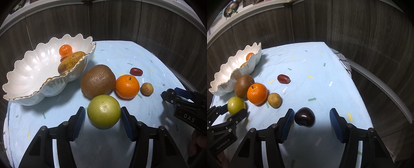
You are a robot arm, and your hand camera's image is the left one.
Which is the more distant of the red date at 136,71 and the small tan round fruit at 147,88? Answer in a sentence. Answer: I'd go with the red date.
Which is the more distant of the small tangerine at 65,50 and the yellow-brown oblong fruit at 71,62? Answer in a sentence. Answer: I'd go with the small tangerine.
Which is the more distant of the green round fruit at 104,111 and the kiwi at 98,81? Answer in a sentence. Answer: I'd go with the kiwi.
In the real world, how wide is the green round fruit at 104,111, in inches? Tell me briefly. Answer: Maybe 1.8 inches.
